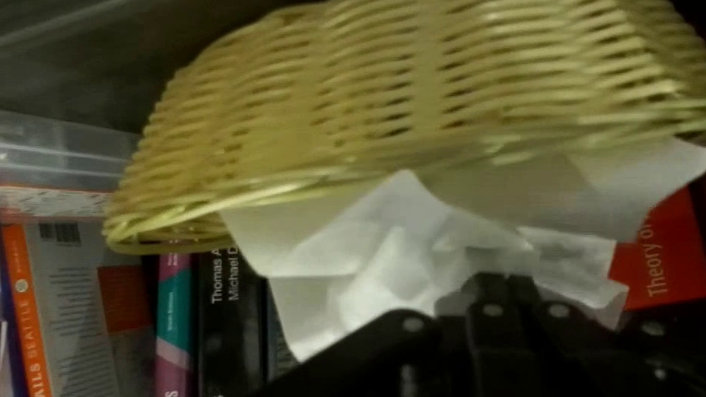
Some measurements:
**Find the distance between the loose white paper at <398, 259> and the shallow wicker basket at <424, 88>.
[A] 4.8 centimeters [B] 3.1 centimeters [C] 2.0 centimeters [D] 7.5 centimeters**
[A] 4.8 centimeters

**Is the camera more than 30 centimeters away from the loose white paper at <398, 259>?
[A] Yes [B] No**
[B] No

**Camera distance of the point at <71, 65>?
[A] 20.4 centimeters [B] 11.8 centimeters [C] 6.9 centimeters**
[A] 20.4 centimeters

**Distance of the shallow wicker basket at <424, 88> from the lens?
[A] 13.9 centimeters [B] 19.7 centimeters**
[A] 13.9 centimeters

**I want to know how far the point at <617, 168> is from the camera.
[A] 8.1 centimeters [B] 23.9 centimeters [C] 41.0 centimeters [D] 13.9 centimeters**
[D] 13.9 centimeters

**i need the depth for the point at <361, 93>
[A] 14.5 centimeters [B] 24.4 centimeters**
[A] 14.5 centimeters

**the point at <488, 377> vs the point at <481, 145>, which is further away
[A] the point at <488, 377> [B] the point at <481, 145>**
[B] the point at <481, 145>

